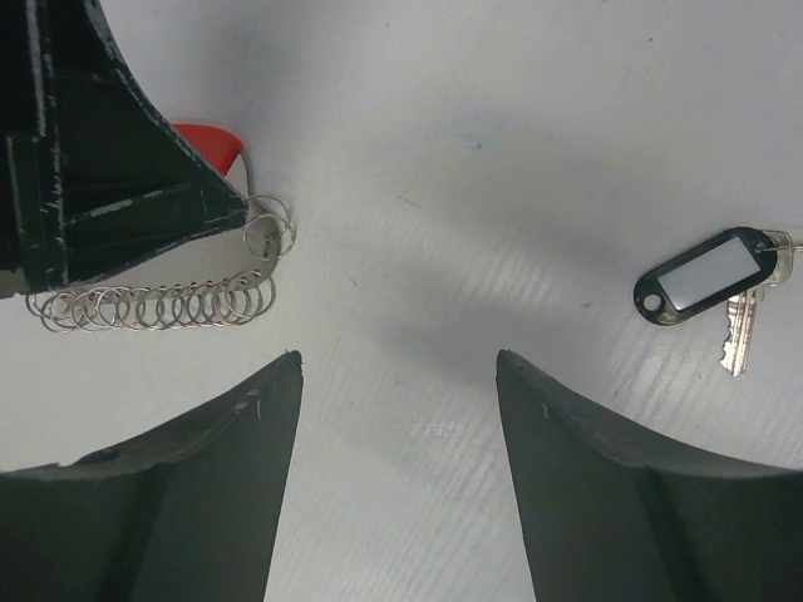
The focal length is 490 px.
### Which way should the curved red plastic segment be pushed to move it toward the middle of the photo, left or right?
right

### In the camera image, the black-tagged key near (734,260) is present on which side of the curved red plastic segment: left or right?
right

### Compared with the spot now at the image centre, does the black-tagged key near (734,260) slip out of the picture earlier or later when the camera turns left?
earlier

